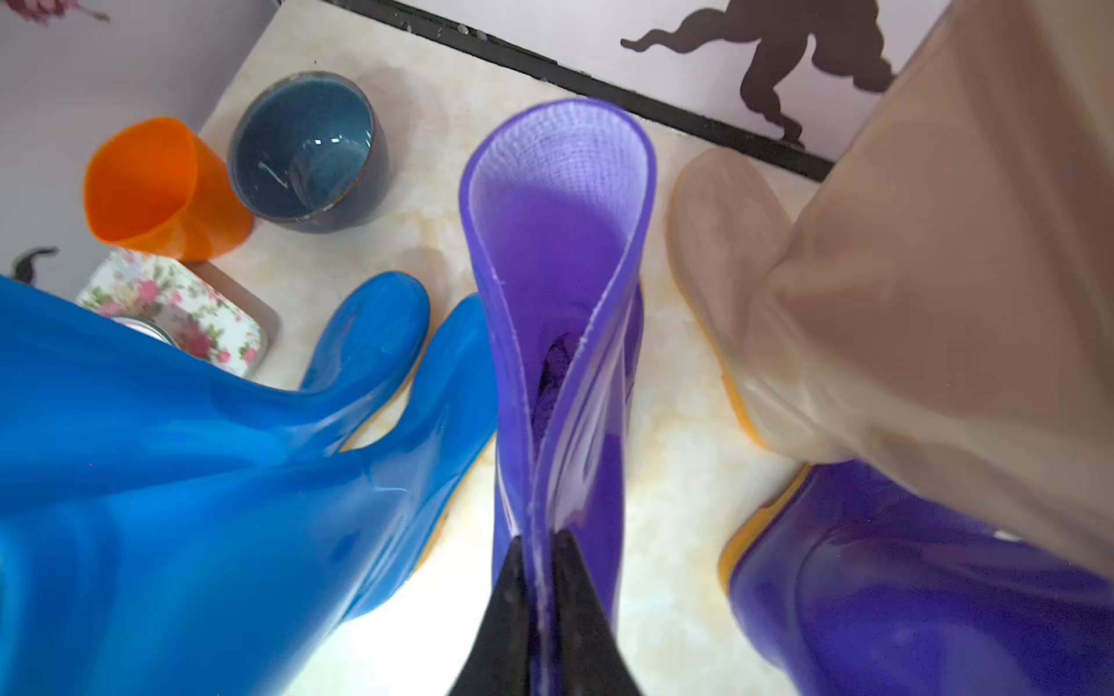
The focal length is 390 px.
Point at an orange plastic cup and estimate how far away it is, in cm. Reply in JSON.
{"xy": [168, 165], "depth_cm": 39.5}
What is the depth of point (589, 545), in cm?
19.9
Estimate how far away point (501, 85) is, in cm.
41.0
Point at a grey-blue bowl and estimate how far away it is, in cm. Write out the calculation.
Location: (307, 151)
Opposite edges: (228, 164), (385, 142)
Size in the image = √((385 - 228)² + (164 - 142)²) = 159 px
True size ≈ 14.8 cm
Distance from the camera = focal length · true size / size in the image = 390 · 14.8 / 159 = 36.3 cm
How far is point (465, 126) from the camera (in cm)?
40.5
